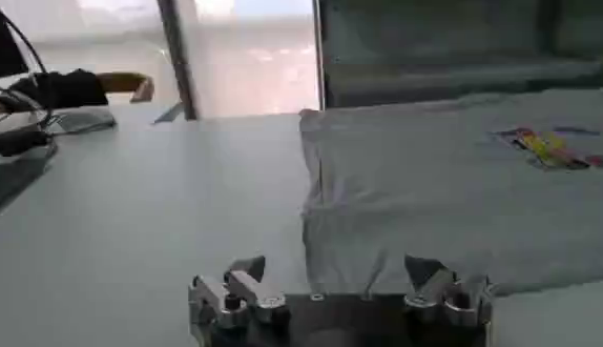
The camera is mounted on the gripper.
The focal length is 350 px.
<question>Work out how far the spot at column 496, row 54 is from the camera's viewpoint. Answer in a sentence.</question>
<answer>I'd say 53.3 in.</answer>
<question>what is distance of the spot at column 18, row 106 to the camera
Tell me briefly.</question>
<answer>Roughly 55.5 in from the viewpoint.</answer>
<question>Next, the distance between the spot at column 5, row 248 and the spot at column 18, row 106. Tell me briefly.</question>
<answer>Approximately 55.0 in.</answer>
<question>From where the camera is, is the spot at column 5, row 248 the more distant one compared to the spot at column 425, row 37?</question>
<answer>no</answer>
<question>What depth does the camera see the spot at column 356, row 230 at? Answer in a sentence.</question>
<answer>It's 12.1 in away.</answer>
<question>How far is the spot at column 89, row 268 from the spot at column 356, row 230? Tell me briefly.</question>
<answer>Roughly 9.3 in in a straight line.</answer>
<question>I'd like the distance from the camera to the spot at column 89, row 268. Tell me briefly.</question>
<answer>Looks like 12.0 in.</answer>
